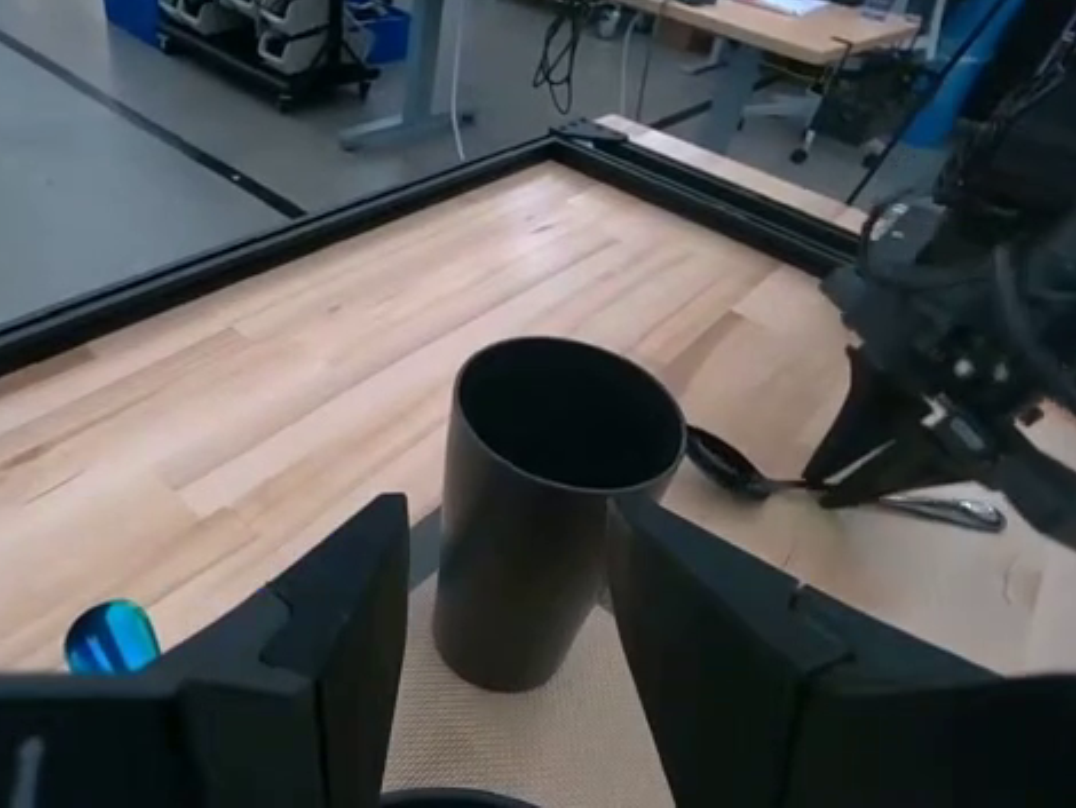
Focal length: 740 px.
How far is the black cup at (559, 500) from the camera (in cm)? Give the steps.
True span ~ 14.1 cm
Edges: (539, 685), (577, 342)
Span in the image = sqrt((577 - 539)**2 + (685 - 342)**2) = 345 px
Depth = focal length * true span / span in the image = 740 * 14.1 / 345 = 30.2 cm
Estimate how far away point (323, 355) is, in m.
0.460
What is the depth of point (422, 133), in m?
3.233
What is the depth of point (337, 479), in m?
0.384
